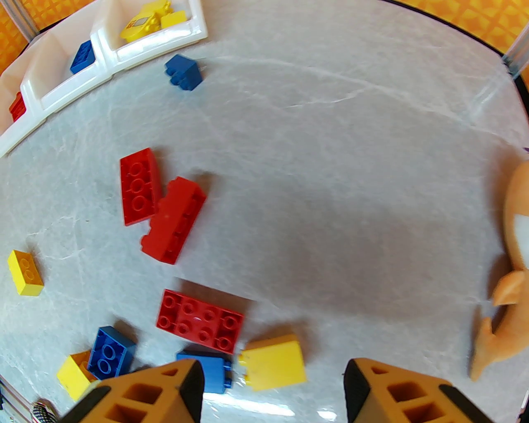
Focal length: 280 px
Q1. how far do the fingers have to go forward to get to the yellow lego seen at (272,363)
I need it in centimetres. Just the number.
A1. 5.2

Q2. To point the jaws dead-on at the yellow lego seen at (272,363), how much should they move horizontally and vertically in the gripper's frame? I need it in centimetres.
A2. right: 0.2, down: 7.6

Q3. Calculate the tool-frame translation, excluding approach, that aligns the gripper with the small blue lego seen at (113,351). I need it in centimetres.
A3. left: 13.5, down: 9.9

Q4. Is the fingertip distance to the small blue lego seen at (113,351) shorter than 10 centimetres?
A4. no

